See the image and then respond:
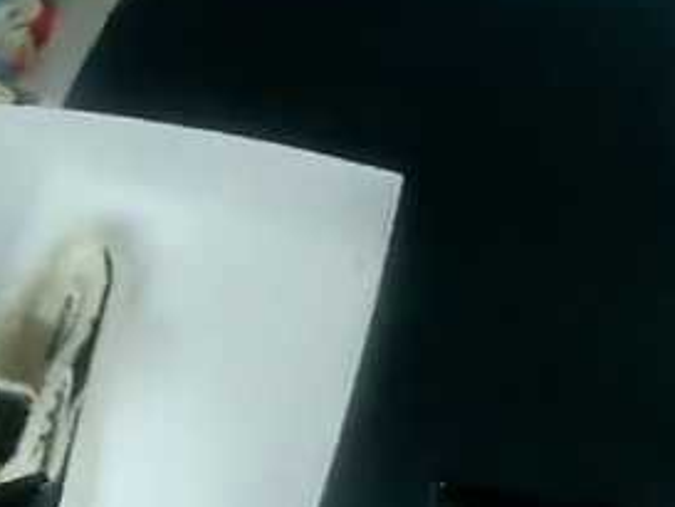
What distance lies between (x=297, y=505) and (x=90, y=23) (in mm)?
1323

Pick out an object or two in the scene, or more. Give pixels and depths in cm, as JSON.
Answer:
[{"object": "white shoebox", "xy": [250, 436], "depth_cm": 34.3}, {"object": "black-and-cream sneaker", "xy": [35, 359], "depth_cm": 32.0}]

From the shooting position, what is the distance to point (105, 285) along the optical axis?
347 millimetres

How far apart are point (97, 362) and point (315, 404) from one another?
0.531 ft

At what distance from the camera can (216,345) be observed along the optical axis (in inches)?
14.05

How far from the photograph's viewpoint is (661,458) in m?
0.362

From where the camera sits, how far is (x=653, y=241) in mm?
406

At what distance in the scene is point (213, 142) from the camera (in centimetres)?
25.9

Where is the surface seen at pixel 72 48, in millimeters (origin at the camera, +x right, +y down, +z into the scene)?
(-663, -559, 1171)

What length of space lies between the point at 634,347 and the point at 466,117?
0.235 m

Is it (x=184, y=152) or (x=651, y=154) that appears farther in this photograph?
(x=651, y=154)

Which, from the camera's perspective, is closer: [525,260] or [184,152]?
[184,152]

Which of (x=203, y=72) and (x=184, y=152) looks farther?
(x=203, y=72)

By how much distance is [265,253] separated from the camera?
0.375 m

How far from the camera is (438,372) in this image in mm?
368

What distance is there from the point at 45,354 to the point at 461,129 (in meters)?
0.365

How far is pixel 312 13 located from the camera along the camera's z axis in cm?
43.9

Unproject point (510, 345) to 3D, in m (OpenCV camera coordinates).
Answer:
(0.132, 0.065, 0.376)
